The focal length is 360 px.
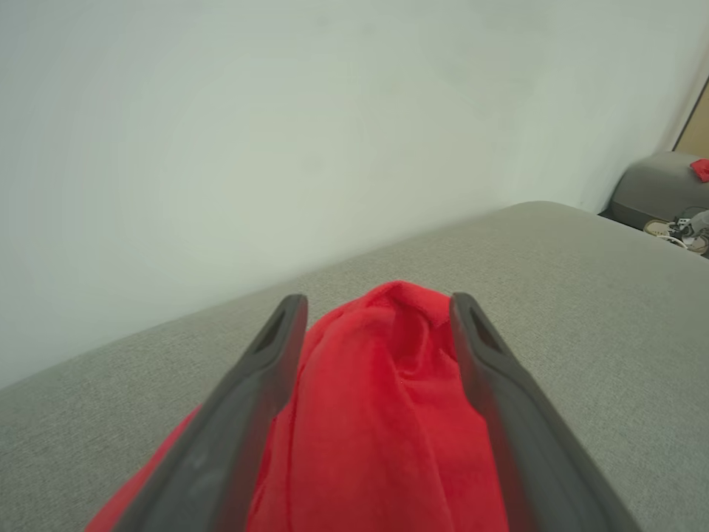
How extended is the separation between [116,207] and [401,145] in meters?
0.297

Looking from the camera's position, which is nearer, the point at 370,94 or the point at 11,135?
the point at 11,135

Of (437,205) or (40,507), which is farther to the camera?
(437,205)

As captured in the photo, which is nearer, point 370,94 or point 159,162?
point 159,162

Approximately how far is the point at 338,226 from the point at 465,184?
0.244 m

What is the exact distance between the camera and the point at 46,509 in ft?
0.577

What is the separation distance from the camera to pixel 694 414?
23.9 cm

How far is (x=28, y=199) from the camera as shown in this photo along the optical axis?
275mm

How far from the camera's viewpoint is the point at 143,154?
0.304 m

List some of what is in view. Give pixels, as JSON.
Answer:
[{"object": "red garment", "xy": [377, 413]}, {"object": "seat", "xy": [583, 295]}]

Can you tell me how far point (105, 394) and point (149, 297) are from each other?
14.2 cm

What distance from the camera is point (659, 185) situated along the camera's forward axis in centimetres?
128.5

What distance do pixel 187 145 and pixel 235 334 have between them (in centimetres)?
16.0

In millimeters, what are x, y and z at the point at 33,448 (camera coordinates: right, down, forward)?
(-178, 101, 203)

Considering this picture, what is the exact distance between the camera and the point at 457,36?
1.334 ft

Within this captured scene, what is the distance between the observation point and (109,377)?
0.249 meters

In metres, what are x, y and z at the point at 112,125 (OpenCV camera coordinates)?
(-0.174, -0.101, 0.283)

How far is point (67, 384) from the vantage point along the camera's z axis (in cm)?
24.3
